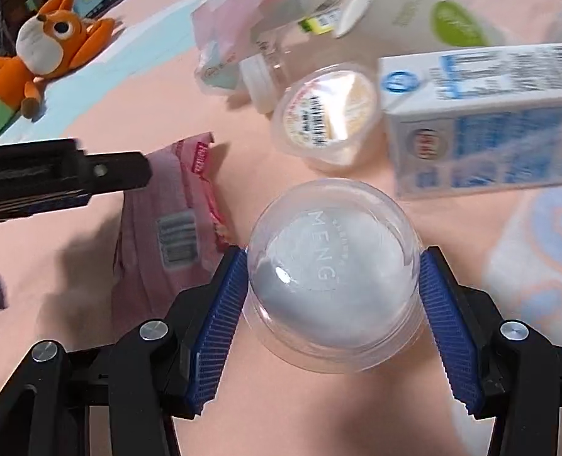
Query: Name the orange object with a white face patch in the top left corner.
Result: A plush toy animal
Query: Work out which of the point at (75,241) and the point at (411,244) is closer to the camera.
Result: the point at (411,244)
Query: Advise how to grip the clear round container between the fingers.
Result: Close the fingers gently on its opposite sides so the thin plastic doesn't get crushed.
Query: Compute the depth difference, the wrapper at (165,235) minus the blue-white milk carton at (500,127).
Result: approx. 6.1 centimeters
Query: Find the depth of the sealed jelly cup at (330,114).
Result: approx. 21.1 centimeters
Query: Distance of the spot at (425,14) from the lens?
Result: approx. 15.3 centimeters
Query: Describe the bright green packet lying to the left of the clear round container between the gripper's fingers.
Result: The packet there is pinkish-red, not green.
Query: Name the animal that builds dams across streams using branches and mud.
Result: The beaver
